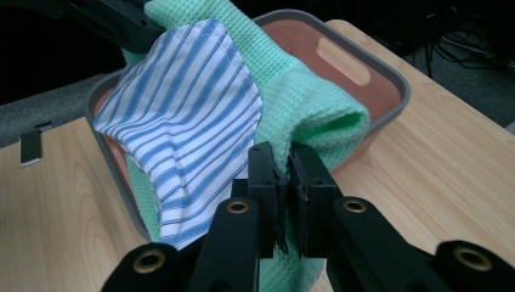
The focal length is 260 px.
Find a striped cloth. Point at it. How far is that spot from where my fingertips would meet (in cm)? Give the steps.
Where the fingertips would meet: at (277, 166), depth ≈ 11.2 cm
Striped cloth: at (179, 113), depth ≈ 14.5 cm
Forward = object depth - fingertip depth = 14.5 - 11.2 = 3.3 cm
Right of the fingertips ≈ -5.1 cm
Down from the fingertips ≈ -2.6 cm
Total distance = √(forward² + right² + down²) = √(3.3² + (-5.1)² + (-2.6)²) = 6.6 cm
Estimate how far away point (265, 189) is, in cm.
7.7
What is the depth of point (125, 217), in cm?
26.8
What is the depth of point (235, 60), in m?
0.134
